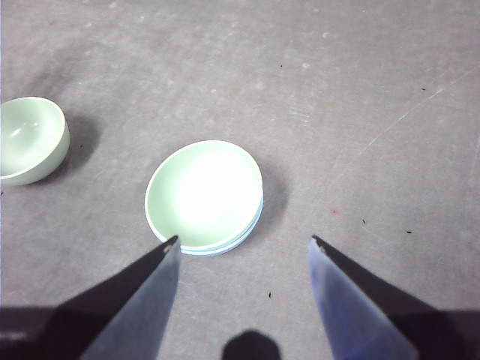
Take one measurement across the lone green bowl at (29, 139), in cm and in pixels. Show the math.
Physical span ≈ 11.7 cm
Edge pixels: (35, 97), (35, 181)
Apparent span = 181 - 97 = 84 px
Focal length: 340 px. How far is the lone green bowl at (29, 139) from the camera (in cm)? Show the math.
Depth = focal length * physical span / apparent span = 340 * 11.7 / 84 = 47.4 cm
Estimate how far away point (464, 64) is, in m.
0.540
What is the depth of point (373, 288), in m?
0.090
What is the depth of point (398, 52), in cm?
56.0
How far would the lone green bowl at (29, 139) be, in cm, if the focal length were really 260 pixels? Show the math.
Depth = focal length * physical span / apparent span = 260 * 11.7 / 84 = 36.2 cm
